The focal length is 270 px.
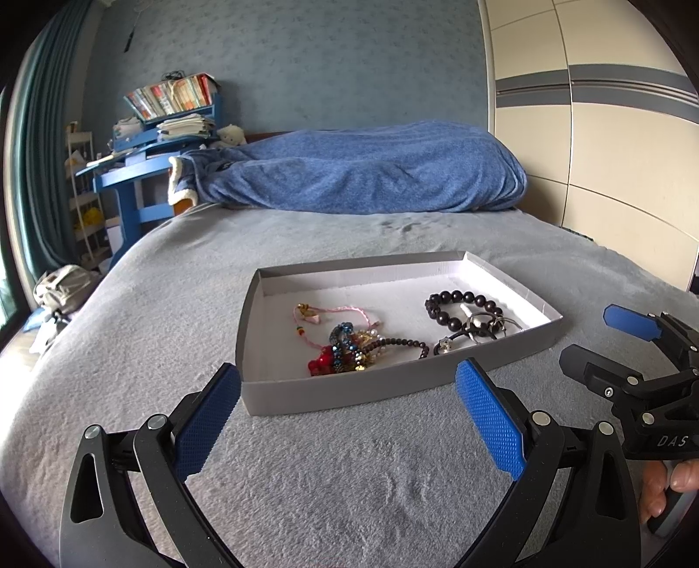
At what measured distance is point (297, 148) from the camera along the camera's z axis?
3.354ft

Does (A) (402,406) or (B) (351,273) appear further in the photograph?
(B) (351,273)

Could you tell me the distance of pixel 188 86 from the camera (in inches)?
39.76

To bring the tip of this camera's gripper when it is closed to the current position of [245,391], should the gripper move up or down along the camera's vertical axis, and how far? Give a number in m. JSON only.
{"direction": "down", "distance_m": 0.029}

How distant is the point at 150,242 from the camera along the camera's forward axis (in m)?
0.452

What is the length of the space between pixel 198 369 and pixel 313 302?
0.149 metres

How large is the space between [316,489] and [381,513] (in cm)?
3.9

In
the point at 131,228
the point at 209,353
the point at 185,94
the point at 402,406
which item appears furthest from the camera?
the point at 131,228

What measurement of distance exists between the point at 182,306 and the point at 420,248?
40.9 cm

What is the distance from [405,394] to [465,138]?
110.6 cm

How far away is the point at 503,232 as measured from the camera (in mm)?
632

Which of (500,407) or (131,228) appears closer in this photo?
(500,407)

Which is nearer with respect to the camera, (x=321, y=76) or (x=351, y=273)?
(x=351, y=273)

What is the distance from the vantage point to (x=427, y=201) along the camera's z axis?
34.80 inches

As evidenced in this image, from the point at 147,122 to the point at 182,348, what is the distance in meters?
1.669

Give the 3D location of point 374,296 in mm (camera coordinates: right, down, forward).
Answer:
(29, 9, 320)

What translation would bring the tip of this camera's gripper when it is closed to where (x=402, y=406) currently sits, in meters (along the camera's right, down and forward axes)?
(0.038, 0.049, 0.046)

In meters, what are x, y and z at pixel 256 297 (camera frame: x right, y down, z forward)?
(-0.100, 0.010, 0.278)

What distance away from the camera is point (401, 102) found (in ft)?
4.785

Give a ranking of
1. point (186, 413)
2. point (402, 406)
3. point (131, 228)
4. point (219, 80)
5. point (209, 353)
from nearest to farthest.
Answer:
point (186, 413) → point (402, 406) → point (209, 353) → point (219, 80) → point (131, 228)

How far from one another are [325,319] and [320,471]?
0.165 metres

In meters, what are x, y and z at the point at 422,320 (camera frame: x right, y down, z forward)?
(0.076, 0.033, 0.273)

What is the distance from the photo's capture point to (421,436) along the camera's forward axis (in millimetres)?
152

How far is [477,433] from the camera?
0.148m

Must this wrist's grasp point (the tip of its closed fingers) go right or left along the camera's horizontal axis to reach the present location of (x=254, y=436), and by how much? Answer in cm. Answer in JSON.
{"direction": "left", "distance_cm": 6.2}

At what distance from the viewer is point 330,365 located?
0.204m

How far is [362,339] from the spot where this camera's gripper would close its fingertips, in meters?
0.098
